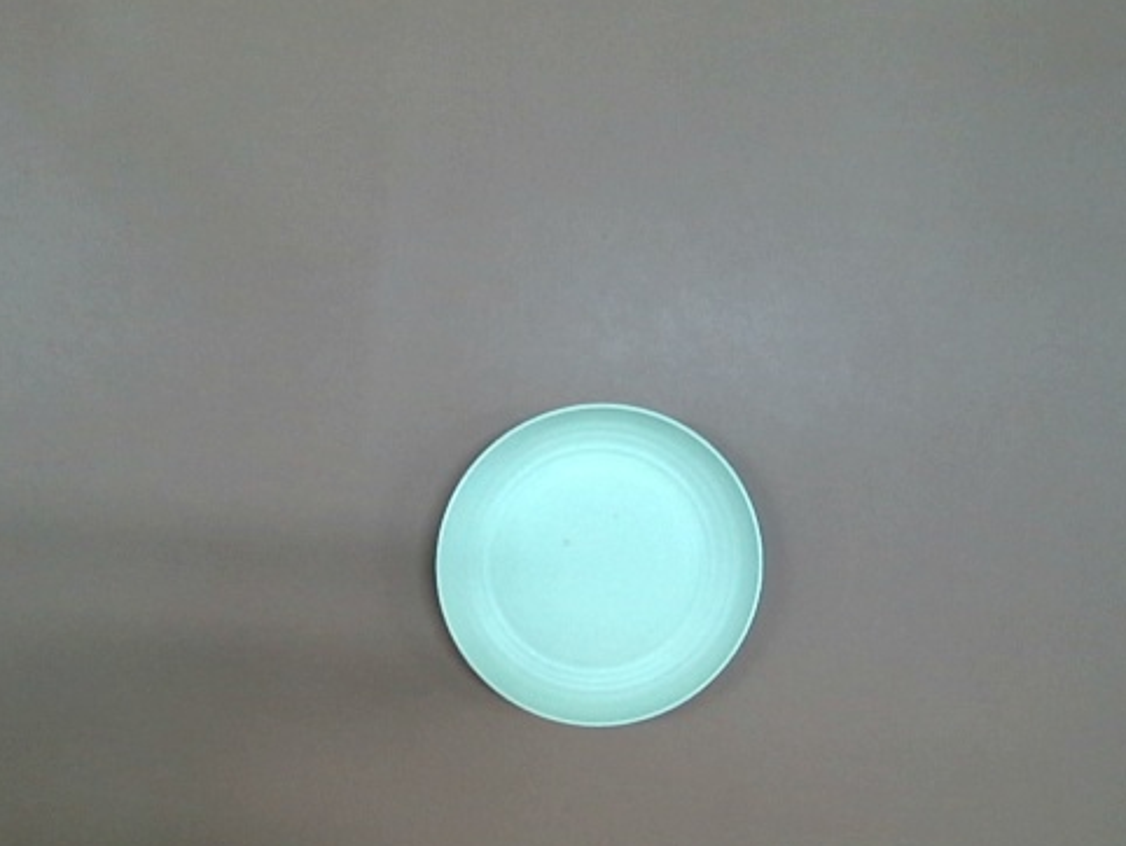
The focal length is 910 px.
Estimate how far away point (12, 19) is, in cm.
59.1
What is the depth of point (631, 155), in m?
0.604
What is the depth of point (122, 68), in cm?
59.5
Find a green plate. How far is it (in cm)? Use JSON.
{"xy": [599, 564], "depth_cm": 63.8}
